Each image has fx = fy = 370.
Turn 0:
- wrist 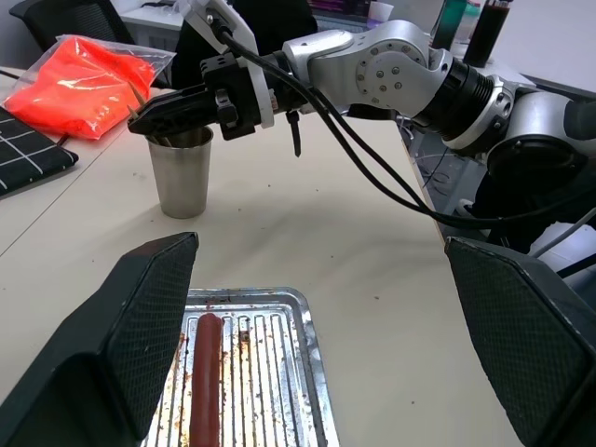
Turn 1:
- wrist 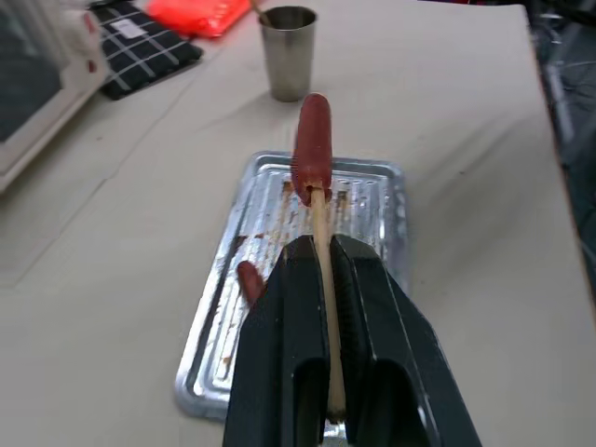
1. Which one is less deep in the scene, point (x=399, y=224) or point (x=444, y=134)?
point (x=399, y=224)
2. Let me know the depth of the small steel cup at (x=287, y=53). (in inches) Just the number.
14
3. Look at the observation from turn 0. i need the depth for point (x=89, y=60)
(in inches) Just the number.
22
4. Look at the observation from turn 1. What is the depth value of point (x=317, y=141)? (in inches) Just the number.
5
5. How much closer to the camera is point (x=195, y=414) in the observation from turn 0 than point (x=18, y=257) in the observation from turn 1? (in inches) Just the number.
3
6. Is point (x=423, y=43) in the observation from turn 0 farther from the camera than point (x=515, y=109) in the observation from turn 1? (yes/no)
no
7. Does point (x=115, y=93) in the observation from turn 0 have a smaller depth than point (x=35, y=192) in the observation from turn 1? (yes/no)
no
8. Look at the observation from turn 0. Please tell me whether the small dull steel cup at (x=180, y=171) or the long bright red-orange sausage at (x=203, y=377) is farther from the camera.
small dull steel cup
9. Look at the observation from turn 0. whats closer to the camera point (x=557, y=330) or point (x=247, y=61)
point (x=557, y=330)
